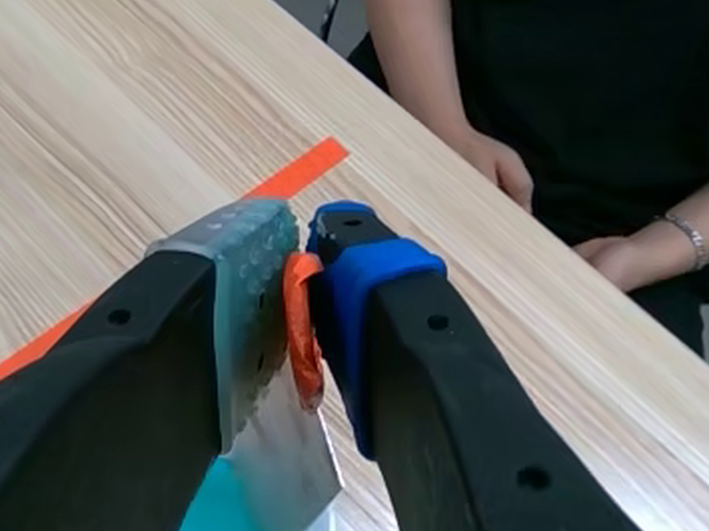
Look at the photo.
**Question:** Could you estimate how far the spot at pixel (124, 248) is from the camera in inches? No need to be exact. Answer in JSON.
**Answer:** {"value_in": 19}

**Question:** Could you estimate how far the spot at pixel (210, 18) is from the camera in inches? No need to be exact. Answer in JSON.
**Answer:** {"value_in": 23}

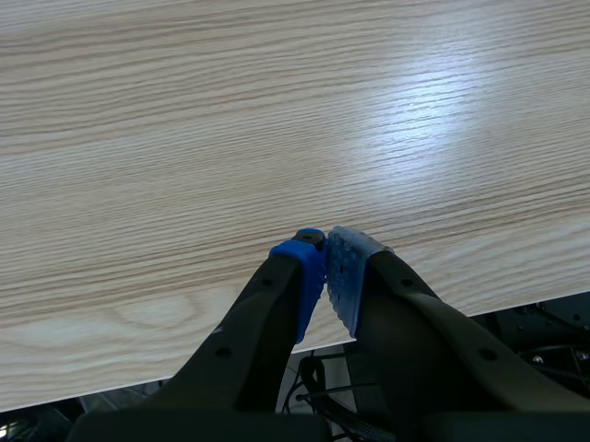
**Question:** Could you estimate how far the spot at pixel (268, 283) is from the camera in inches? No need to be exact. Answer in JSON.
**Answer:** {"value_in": 4}

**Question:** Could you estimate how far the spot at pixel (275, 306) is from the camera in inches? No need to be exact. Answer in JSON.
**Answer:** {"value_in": 3}

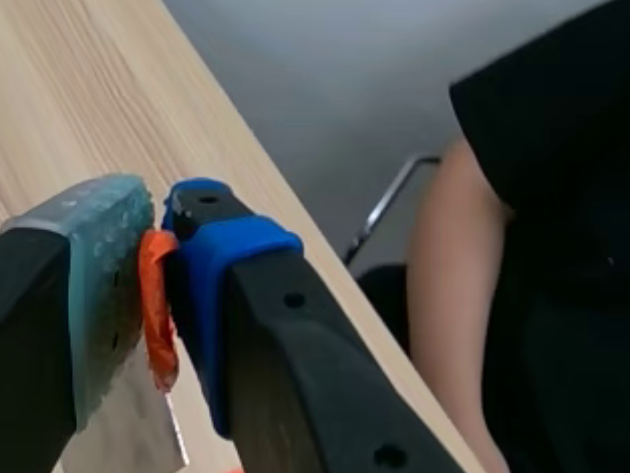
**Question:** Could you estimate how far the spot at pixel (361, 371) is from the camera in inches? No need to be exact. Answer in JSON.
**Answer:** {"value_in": 3}

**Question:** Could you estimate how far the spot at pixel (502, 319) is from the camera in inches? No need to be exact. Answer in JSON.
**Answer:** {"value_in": 28}

